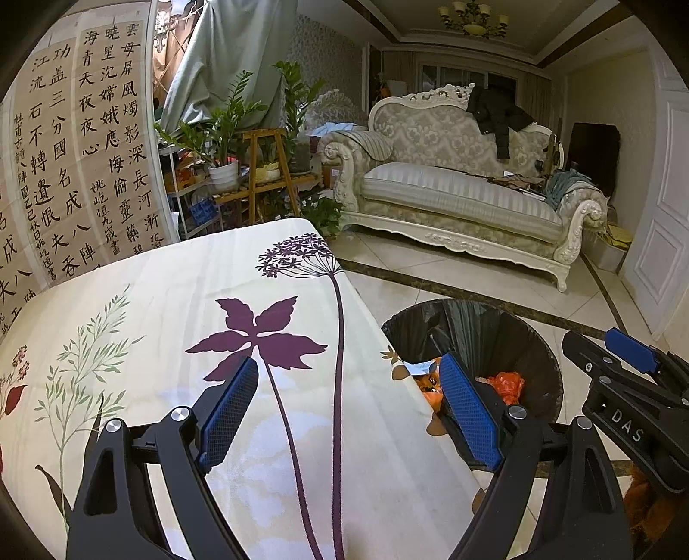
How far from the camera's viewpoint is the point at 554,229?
1138 mm

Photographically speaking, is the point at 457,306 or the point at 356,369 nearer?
the point at 356,369

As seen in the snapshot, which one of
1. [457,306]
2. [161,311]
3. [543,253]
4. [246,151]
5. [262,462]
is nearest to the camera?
[262,462]

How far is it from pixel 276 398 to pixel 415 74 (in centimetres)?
565.9

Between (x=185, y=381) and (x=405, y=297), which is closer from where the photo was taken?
(x=185, y=381)

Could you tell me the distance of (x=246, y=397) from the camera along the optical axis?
95 millimetres

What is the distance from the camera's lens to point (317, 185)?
2638 millimetres

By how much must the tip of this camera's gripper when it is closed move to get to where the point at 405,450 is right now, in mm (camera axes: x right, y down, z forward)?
(40, 77, 26)

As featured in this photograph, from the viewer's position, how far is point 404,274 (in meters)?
1.427

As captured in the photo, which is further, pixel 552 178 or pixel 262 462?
pixel 552 178

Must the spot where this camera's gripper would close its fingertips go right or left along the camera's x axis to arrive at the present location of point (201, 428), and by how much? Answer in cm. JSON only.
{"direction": "left", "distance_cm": 4.5}

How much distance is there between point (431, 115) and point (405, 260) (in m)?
1.229

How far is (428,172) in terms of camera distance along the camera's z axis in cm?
144.6

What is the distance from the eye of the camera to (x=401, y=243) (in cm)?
170.4

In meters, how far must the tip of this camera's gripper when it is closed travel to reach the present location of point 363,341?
0.109

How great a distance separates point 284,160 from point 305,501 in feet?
4.298

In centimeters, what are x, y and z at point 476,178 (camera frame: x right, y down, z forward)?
(80.6, -69.1, 140.4)

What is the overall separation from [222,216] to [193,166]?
1.202 feet

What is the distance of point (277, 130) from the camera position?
1051 millimetres

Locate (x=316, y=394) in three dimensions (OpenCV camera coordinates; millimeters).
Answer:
(-24, 82, 195)

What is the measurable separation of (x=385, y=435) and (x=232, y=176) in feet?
4.099

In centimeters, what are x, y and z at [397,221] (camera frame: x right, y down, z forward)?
(30.8, -42.2, 157.0)

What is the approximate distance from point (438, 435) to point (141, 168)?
1185 mm

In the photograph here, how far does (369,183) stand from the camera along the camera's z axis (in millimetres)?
1492

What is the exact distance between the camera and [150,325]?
24.7cm

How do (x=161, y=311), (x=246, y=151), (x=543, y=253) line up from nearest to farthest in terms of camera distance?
(x=161, y=311)
(x=246, y=151)
(x=543, y=253)

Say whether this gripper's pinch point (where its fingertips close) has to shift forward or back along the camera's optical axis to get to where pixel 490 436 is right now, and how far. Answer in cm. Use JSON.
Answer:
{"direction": "back", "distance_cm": 6.7}
